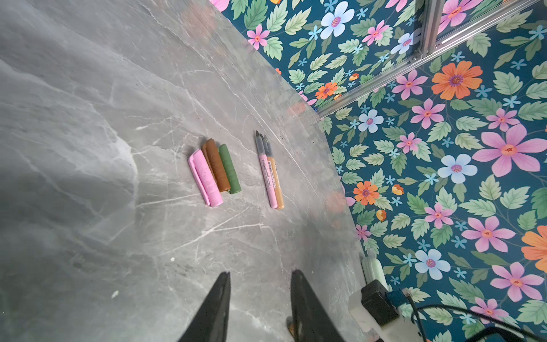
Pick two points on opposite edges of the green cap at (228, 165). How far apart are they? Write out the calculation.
Real size ≈ 5.7 cm
Endpoints: (223, 144), (235, 193)
Size in the image = √((235 - 223)² + (193 - 144)²) = 50 px
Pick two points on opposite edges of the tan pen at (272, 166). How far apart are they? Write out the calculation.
Real size ≈ 11.8 cm
Endpoints: (267, 137), (280, 209)
Size in the image = √((280 - 267)² + (209 - 137)²) = 73 px
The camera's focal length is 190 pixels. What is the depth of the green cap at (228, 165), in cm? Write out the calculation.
Distance from the camera = focal length × real size / size in the image = 190 × 5.7 / 50 = 21.7 cm
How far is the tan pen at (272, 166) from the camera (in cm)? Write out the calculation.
Distance from the camera = focal length × real size / size in the image = 190 × 11.8 / 73 = 30.7 cm
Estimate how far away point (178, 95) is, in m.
0.21
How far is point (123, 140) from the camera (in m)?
0.15
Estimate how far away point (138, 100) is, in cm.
17.4
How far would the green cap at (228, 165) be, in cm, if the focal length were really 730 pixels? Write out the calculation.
Distance from the camera = focal length × real size / size in the image = 730 × 5.7 / 50 = 83.2 cm
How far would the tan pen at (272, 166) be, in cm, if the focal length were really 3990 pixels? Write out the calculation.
Distance from the camera = focal length × real size / size in the image = 3990 × 11.8 / 73 = 645.0 cm
